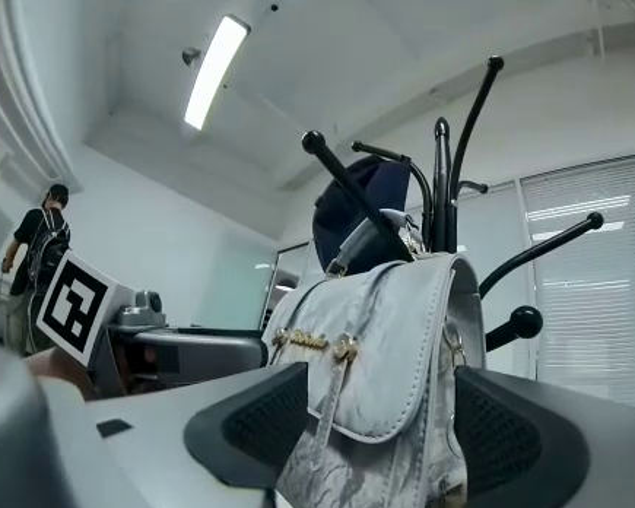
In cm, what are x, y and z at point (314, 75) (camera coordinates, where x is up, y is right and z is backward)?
(183.5, -12.7, -198.8)

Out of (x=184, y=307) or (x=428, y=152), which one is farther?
(x=184, y=307)

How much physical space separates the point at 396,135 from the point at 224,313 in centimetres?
327.6

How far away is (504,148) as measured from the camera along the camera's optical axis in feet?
3.886

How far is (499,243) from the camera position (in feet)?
3.475

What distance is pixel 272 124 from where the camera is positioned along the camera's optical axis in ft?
8.942

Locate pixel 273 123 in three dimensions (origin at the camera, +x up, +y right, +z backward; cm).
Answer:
(165.7, -62.0, -269.8)

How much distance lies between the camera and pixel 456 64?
135.5 cm

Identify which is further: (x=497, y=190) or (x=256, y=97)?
(x=256, y=97)

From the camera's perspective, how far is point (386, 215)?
0.681 feet

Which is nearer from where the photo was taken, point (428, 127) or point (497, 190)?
point (497, 190)

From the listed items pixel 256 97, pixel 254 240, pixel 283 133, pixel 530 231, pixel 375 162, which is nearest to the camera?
pixel 375 162

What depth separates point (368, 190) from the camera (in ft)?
0.960

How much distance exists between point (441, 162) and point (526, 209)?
124.7cm

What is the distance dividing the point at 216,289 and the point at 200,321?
492 mm

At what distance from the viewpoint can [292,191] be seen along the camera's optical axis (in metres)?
4.106

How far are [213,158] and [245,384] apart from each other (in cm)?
384.5

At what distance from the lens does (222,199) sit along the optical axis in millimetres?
3324

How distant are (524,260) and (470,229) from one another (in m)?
1.338

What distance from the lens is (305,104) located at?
2361 millimetres

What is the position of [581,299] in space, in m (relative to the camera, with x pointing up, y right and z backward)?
(-0.221, 1.275, -0.579)

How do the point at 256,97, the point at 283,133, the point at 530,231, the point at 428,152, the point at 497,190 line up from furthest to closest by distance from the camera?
1. the point at 283,133
2. the point at 256,97
3. the point at 428,152
4. the point at 497,190
5. the point at 530,231

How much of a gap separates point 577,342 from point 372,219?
130.4 centimetres
